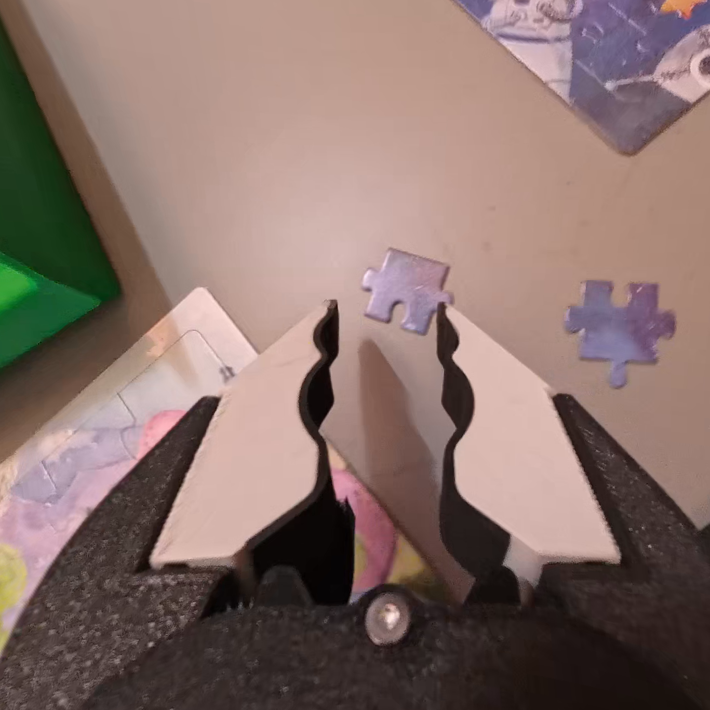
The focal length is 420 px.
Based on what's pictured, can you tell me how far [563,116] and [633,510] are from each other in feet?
0.545

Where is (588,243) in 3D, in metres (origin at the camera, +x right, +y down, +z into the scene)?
(0.093, -0.045, 0.156)

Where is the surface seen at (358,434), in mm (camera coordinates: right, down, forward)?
(3, 31, 169)

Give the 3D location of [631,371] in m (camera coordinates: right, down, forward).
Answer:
(0.104, 0.006, 0.147)

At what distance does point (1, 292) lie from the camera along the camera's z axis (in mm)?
155

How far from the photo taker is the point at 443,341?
0.413ft

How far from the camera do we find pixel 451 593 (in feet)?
0.500

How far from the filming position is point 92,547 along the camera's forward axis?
0.224ft

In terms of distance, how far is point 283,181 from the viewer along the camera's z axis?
0.636 feet

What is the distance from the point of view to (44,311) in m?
0.165

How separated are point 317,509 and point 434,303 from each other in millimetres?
115

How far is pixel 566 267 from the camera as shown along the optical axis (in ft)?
0.516

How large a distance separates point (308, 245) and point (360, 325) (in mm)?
44

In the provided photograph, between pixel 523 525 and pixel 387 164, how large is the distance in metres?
0.162

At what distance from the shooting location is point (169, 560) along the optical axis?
2.57 inches

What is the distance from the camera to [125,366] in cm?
19.9

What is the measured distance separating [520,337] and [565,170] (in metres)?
0.072
